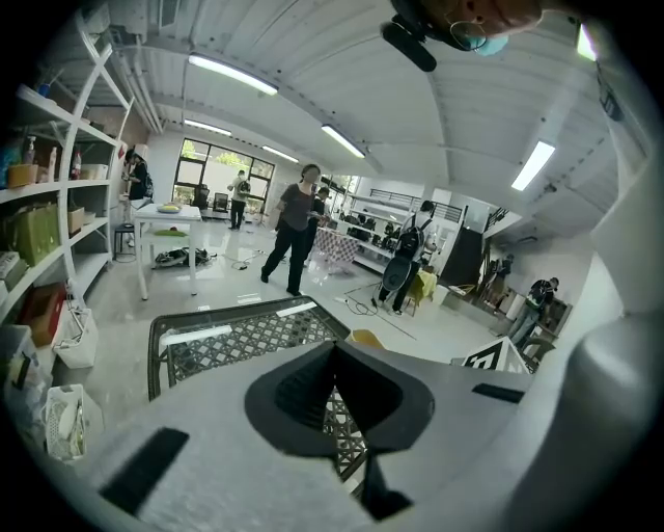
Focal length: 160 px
The z-distance from the camera to pixel (213, 339) is 1.2 ft.
Pixel (330, 338) has a depth from the camera of 1.7 ft.
The segment joining pixel (298, 179) and pixel (471, 234) has a length of 23.6 ft.
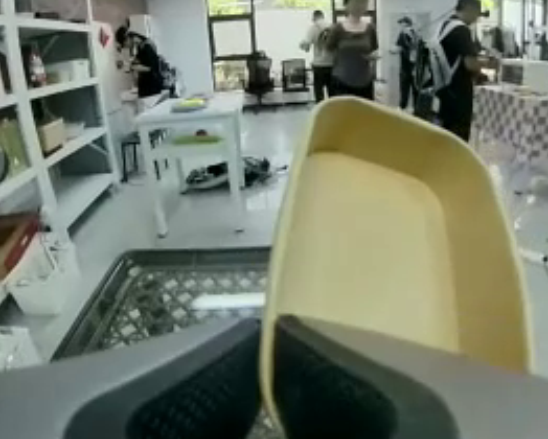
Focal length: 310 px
The z-distance from the camera to pixel (174, 107) is 5.7 ft.
Pixel (281, 34) has a depth from the camera of 15.1 ft.
The segment joining pixel (287, 139) and pixel (88, 285) has a length of 9.6 ft.
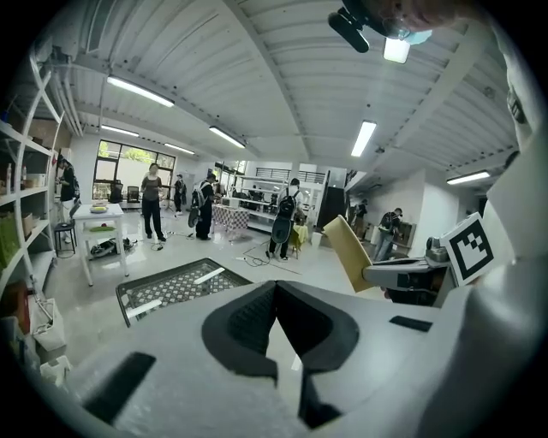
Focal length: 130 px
The z-distance from the camera to pixel (205, 131) is 10.1 ft.
Pixel (225, 241) has a depth from the camera of 9.7 ft.
The segment joining pixel (241, 277) and pixel (225, 241) has a length of 7.9 ft.
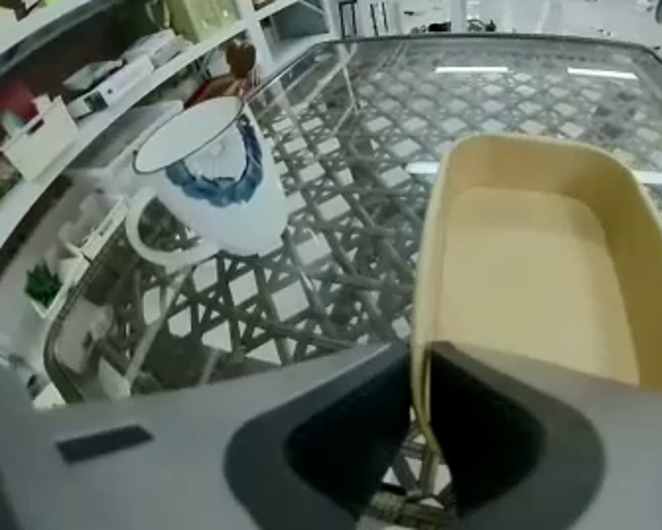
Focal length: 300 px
The z-distance from the camera to pixel (280, 221) is 0.8 ft.
Pixel (611, 87) has a depth from the camera of 0.7 ft.
The segment joining pixel (611, 87) and pixel (168, 306) has a length of 1.7 ft.
